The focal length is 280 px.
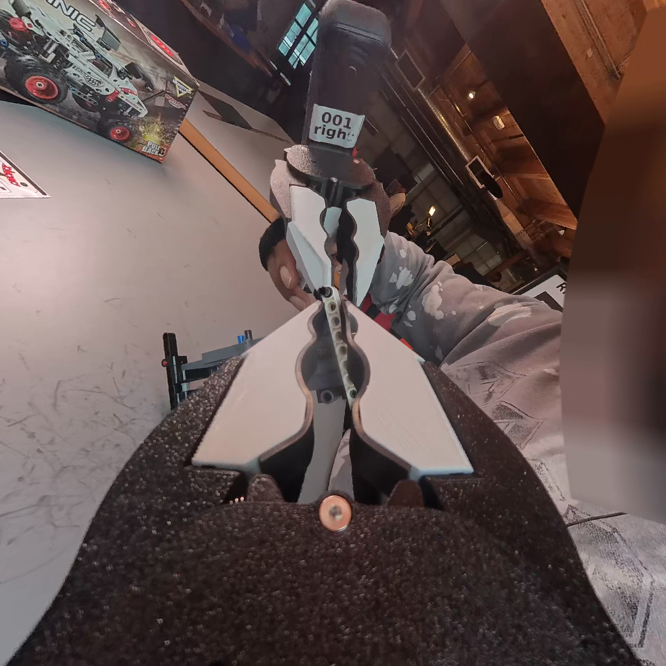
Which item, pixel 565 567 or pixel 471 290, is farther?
pixel 471 290

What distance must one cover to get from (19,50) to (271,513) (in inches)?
21.80

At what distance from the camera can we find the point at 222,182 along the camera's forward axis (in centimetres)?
63.9

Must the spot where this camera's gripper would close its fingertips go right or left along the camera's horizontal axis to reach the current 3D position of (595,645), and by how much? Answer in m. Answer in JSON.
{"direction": "right", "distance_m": 0.038}

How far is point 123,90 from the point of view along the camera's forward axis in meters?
0.39

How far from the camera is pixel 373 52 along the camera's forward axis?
0.17 m

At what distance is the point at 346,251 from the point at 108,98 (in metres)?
0.46

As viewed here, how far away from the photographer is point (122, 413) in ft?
0.74

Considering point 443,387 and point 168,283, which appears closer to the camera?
point 443,387

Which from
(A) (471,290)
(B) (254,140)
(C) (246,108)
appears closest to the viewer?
(A) (471,290)

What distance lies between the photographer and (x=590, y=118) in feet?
9.76

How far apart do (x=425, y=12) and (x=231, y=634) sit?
570.4cm

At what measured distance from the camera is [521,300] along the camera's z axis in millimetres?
372

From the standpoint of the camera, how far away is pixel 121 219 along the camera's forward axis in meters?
0.35

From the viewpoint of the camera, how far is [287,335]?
0.354ft

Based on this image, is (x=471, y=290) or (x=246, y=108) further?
(x=246, y=108)

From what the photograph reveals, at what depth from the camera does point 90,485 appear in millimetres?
189

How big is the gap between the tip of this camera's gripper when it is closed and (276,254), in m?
0.09

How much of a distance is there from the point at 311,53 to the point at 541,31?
9.103ft

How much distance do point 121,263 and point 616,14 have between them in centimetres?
464.3

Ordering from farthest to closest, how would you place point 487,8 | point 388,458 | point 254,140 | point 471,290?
point 487,8 > point 254,140 > point 471,290 > point 388,458

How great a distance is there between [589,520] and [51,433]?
1.232 feet

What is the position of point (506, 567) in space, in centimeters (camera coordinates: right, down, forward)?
(2.8, 3.8, 4.5)

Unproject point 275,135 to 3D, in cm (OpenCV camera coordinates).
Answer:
(-26.9, -93.1, 131.7)

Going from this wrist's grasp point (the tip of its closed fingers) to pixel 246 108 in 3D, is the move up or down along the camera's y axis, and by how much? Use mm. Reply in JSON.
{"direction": "up", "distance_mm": 925}

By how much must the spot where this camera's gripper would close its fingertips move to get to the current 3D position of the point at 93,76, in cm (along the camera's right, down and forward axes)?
(-31.0, -31.6, 20.8)

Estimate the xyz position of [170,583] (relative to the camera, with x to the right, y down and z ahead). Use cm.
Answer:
(-2.5, 3.9, 4.3)
